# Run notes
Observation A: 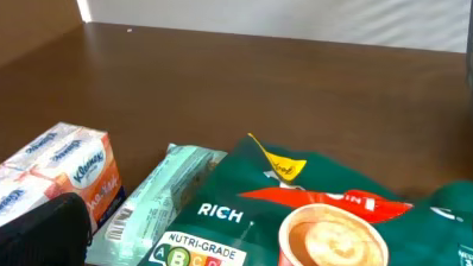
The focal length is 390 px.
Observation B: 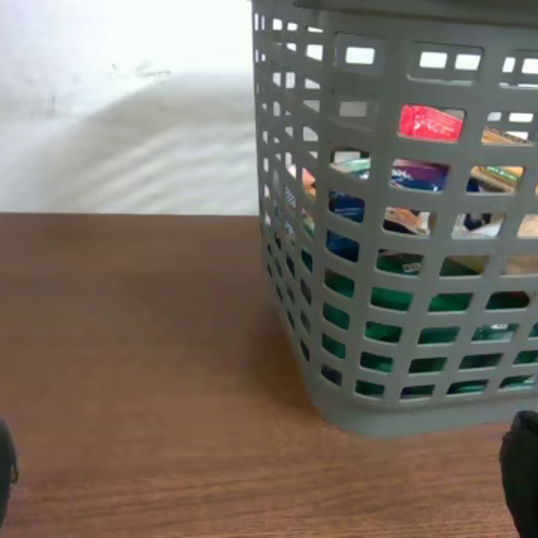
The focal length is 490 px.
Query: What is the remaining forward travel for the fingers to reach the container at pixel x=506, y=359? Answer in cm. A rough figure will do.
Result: Along where the gripper points, the separation between its tips and the container at pixel x=506, y=359 is 17cm.
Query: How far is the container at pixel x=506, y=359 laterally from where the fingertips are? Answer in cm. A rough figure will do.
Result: The side-to-side move that centers the gripper on the container at pixel x=506, y=359 is 14cm to the right.
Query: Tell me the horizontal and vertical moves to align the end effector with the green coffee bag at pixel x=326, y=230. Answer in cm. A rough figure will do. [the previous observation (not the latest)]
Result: In the wrist camera view, aligning the jaws with the green coffee bag at pixel x=326, y=230 takes a move of 2cm to the right and 9cm down.
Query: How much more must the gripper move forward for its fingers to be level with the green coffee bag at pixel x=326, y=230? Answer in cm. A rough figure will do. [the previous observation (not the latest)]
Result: The along-axis distance from the fingertips to the green coffee bag at pixel x=326, y=230 works out to 8cm.
